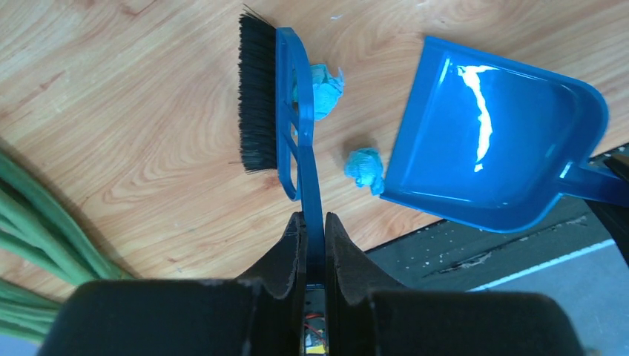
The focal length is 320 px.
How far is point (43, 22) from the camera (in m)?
0.178
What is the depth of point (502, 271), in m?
0.342
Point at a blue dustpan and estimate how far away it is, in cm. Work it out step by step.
Pixel: (503, 126)
Opposite edges: (495, 230), (542, 69)
Size in the image = √((542 − 495)² + (230 − 69)²) = 168 px
True size ≈ 11.4 cm
Depth = focal length × true size / size in the image = 320 × 11.4 / 168 = 21.7 cm
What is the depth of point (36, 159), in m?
0.225
